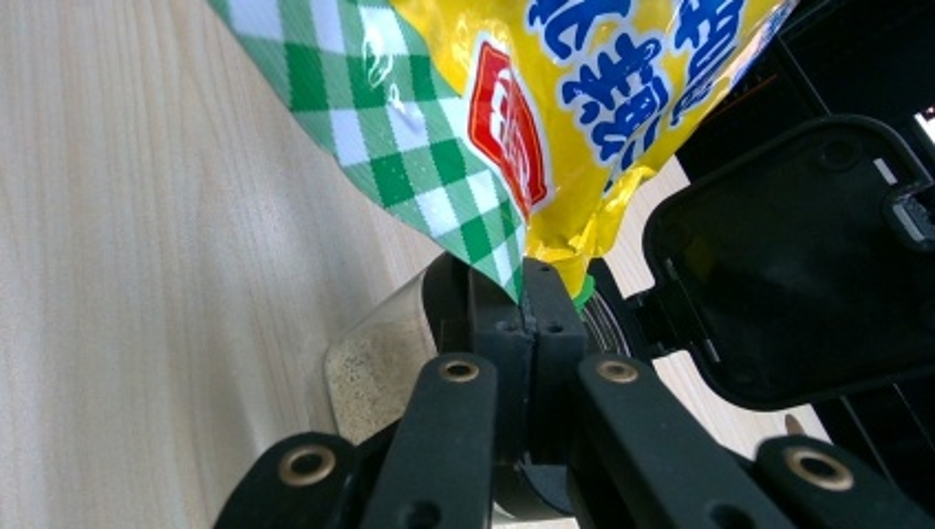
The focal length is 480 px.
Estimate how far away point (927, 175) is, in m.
0.12
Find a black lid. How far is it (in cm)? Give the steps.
Pixel: (790, 243)
Opposite edges: (762, 148), (823, 396)
Size in pixels = √((823 − 762)² + (396 − 148)²) = 255 px
Actual size ≈ 7.5 cm
Depth = focal length × actual size / size in pixels = 480 × 7.5 / 255 = 14.1 cm
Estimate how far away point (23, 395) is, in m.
0.12
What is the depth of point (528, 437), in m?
0.08
